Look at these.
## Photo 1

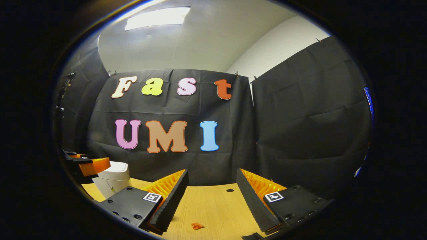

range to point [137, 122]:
800mm
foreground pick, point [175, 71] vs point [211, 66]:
Point [175, 71]
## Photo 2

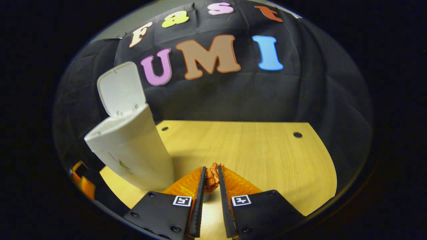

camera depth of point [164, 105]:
773mm
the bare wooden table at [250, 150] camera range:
419mm
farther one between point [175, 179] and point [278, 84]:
Point [278, 84]
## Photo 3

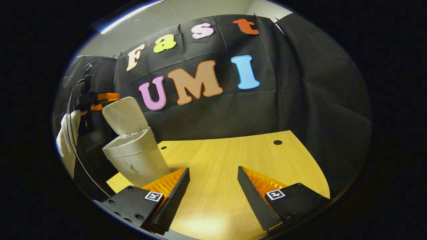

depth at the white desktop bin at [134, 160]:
275mm
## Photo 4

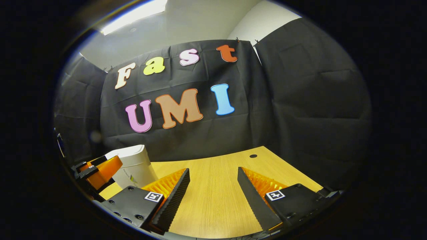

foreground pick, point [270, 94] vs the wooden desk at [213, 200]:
The wooden desk at [213, 200]
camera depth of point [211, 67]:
811mm
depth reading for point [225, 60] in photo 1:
1941mm
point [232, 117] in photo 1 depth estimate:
1013mm
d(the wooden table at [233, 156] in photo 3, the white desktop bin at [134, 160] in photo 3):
435mm
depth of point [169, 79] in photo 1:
989mm
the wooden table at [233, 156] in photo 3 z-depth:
526mm
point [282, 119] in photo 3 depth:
669mm
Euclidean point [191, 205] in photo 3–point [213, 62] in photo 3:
879mm
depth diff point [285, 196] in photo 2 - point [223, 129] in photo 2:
-377mm
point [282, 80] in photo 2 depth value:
478mm
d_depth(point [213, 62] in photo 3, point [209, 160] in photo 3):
82mm
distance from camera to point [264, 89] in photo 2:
543mm
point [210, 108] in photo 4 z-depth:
844mm
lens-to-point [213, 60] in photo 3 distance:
609mm
